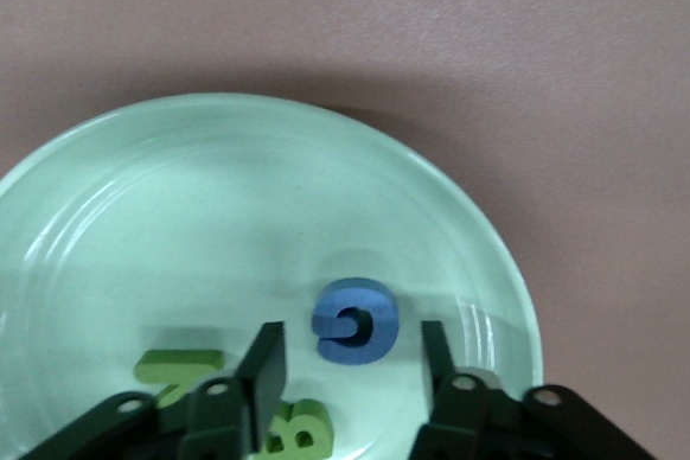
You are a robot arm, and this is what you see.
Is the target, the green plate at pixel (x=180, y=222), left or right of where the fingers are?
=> left
